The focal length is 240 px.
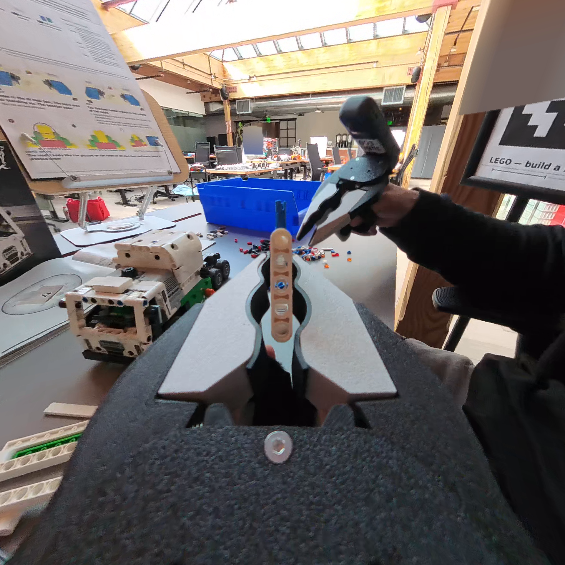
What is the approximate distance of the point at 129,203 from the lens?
4.54 meters

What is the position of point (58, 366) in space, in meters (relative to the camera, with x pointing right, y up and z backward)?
(-0.212, -0.079, -0.224)

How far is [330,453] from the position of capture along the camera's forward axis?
4.9 cm

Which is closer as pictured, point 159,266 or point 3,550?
point 3,550

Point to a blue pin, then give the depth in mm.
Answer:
[279,214], 198 mm

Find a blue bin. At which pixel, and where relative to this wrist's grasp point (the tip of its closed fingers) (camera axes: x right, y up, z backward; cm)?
[251,199], offset (-7.5, 18.6, -41.6)

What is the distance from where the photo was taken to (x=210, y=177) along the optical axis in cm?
472.0

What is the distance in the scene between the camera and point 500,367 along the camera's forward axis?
328mm

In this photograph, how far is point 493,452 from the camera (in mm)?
242

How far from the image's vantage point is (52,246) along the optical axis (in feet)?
1.31

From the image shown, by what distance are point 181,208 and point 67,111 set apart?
388 mm

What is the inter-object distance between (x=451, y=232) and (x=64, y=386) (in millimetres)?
484

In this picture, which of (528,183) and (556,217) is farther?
(556,217)

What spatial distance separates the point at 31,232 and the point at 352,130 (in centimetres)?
50.1

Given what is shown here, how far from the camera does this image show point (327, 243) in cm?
52.5

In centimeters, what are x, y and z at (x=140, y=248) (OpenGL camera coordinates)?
(-14.0, 3.3, -23.3)

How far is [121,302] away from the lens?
192 mm

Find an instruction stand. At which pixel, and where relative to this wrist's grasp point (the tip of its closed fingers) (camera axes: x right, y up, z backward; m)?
(91, 122), offset (-0.389, 0.313, -0.332)

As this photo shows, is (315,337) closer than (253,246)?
Yes

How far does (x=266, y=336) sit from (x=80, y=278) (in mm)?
294
